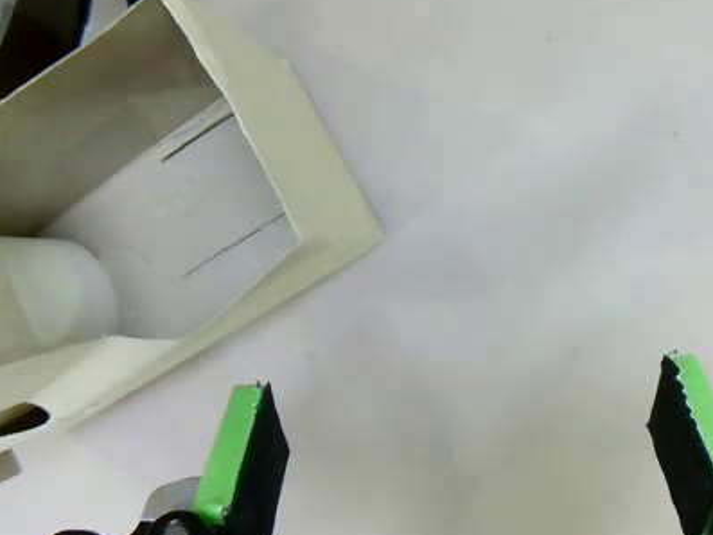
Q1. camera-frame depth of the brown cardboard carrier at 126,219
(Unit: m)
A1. From the viewpoint of this photo, the brown cardboard carrier at 126,219 is 0.269 m away.

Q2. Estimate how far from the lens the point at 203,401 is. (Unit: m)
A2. The camera is separated from the point at 203,401 by 0.260 m.

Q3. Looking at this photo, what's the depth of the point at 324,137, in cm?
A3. Measured from the camera, the point at 324,137 is 23.3 cm away.

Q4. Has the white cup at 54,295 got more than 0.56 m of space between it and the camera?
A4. no

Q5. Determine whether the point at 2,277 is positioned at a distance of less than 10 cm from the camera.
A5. no

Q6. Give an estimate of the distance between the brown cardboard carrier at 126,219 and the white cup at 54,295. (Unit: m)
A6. The distance of the brown cardboard carrier at 126,219 from the white cup at 54,295 is about 0.051 m.

